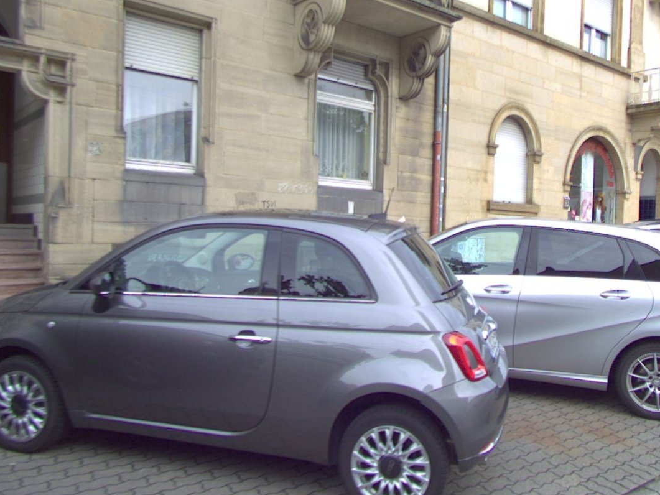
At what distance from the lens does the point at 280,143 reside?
31.7ft

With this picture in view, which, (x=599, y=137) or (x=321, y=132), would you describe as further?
(x=599, y=137)

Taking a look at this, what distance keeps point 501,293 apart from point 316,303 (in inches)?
100

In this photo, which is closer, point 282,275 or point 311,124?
point 282,275

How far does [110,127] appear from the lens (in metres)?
8.15

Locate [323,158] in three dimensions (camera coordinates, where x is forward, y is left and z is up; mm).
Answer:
(11139, 100, 1538)

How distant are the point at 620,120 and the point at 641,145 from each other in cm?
121

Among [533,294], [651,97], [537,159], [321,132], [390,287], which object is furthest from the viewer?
[651,97]

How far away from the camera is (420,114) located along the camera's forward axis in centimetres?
1143

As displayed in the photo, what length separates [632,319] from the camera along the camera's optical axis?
16.2 feet

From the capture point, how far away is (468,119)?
12207mm

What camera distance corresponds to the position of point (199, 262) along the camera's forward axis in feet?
16.1

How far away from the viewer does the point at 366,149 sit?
1148 cm

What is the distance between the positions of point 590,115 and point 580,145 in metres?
0.73

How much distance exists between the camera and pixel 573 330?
5.05 metres

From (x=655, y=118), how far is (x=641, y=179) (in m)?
2.79

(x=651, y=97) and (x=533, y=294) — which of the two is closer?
(x=533, y=294)

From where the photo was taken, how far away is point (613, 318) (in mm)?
4975

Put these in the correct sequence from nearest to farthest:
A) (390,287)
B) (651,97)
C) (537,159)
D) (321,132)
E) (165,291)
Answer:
(390,287)
(165,291)
(321,132)
(537,159)
(651,97)

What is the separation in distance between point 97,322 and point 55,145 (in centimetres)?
512

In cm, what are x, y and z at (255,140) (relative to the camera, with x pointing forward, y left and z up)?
(940, 110, 156)

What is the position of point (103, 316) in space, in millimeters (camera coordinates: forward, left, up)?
(3618, 1287, -380)

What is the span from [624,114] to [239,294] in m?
15.4
